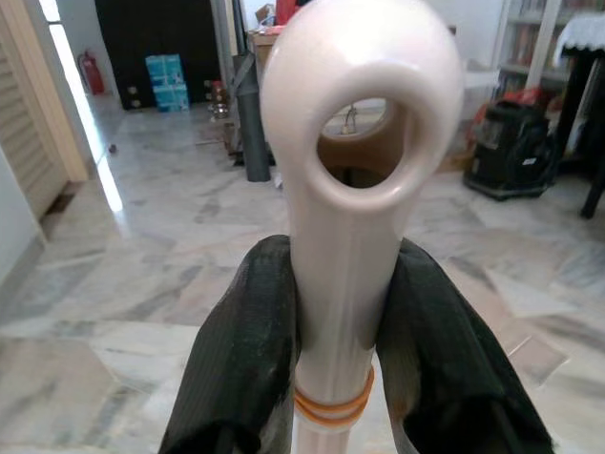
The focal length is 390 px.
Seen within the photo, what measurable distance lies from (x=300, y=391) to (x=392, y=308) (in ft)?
0.133

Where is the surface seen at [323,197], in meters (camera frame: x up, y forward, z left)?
(0.005, 0.061, -0.003)

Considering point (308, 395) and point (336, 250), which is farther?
point (308, 395)

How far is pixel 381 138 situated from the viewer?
0.069 meters

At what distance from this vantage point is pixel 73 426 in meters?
0.932

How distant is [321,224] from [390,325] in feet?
0.091

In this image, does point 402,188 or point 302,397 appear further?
point 302,397

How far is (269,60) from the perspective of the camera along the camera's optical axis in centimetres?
6.3

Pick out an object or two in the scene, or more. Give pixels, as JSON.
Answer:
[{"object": "cream broom handle", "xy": [346, 187]}]

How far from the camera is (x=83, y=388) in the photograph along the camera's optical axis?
3.344 feet

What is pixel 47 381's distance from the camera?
1.046 metres

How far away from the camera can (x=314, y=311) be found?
0.261 feet

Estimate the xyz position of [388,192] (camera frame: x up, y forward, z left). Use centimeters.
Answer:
(0.6, 6.2, -1.4)

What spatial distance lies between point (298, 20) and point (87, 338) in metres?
1.333

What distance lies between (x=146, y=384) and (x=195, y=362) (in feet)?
3.608

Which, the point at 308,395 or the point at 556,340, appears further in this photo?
the point at 556,340

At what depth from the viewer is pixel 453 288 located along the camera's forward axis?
7.7 cm

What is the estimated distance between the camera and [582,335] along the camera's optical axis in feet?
3.556
